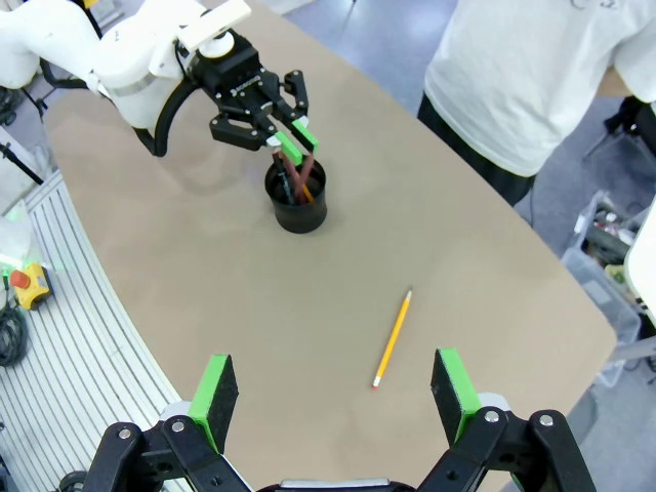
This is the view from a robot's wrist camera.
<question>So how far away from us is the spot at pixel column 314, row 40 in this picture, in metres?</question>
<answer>0.707</answer>
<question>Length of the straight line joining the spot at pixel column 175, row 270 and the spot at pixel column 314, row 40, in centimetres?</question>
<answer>54.7</answer>
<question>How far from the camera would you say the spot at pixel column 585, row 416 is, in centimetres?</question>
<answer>130.4</answer>
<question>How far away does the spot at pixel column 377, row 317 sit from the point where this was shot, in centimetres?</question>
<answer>53.1</answer>
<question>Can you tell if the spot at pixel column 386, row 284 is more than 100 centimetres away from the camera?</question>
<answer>No.</answer>
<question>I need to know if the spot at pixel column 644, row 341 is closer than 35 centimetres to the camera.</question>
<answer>No.</answer>
